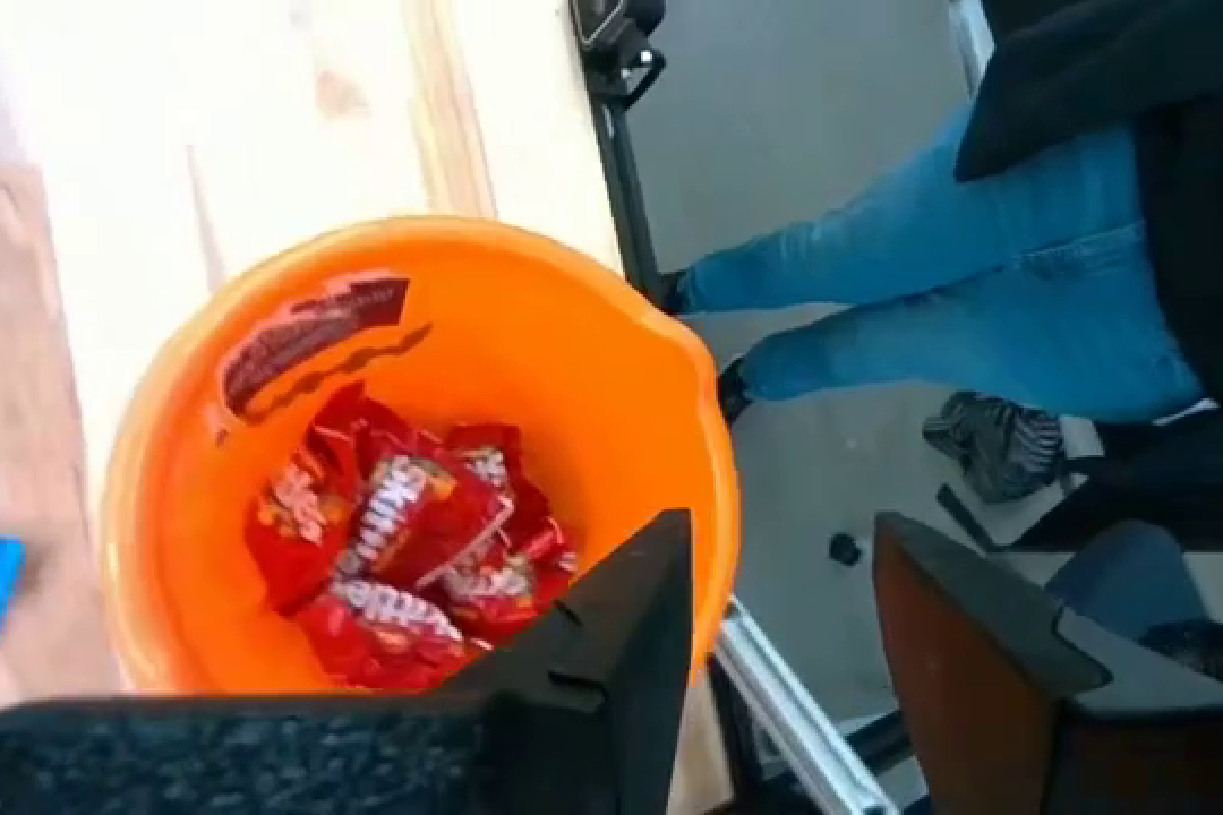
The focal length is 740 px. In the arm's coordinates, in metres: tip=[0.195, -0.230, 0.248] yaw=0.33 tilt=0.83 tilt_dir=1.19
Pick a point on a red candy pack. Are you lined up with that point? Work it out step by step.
Red candy pack: pixel (388, 644)
Spot straight below the gripper: (426, 575)
Error right in the image: about -0.013 m
Error up in the image: about -0.024 m
Image right, in the arm's axes = (cos(yaw), sin(yaw)) = (cos(0.33), sin(0.33)) = (0.946, 0.324)
Image up, in the arm's axes = (-sin(yaw), cos(yaw)) = (-0.324, 0.946)
Move = error right * image right + error up * image up = -0.013 * (0.946, 0.324) + (-0.024) * (-0.324, 0.946) = (-0.005, -0.027) m
Goal = tip + move = (0.195, -0.230) + (-0.005, -0.027) = (0.190, -0.257) m
Distance to move = sqrt((-0.005)^2 + (-0.027)^2) = 0.027 m
Lined up (within 0.02 m)? 0.027 >= 0.02, so no
